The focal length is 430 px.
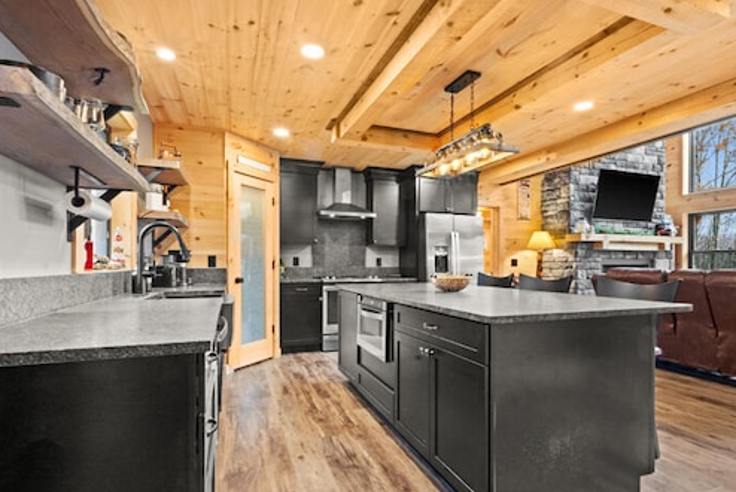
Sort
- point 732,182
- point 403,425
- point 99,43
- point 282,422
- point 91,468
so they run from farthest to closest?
point 732,182 > point 282,422 > point 403,425 > point 99,43 > point 91,468

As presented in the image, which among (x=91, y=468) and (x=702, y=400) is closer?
(x=91, y=468)

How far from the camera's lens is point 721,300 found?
3.40m

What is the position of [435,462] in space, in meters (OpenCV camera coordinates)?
(0.33, 1.05, 2.02)

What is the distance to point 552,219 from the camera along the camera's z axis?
7.16 meters

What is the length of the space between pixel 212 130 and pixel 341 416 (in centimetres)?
310

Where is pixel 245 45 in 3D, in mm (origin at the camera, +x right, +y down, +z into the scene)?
(-758, -1234, 2741)

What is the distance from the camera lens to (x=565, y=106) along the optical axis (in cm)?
369

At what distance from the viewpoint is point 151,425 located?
3.44ft

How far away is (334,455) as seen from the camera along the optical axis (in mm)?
2370

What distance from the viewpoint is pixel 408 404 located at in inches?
92.4

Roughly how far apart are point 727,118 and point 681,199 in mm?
5493

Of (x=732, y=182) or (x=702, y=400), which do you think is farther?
(x=732, y=182)

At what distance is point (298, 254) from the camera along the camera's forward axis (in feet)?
19.1

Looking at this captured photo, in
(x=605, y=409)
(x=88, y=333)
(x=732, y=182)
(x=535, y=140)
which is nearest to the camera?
(x=88, y=333)

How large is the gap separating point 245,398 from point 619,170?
689 centimetres

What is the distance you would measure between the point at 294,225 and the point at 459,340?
3966 millimetres

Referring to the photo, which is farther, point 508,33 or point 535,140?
point 535,140

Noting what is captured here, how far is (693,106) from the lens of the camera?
351 cm

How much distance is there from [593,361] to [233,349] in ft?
11.2

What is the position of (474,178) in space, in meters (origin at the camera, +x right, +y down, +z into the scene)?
(1.50, -0.93, 6.00)

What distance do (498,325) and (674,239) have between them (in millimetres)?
7407

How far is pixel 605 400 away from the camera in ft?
5.91
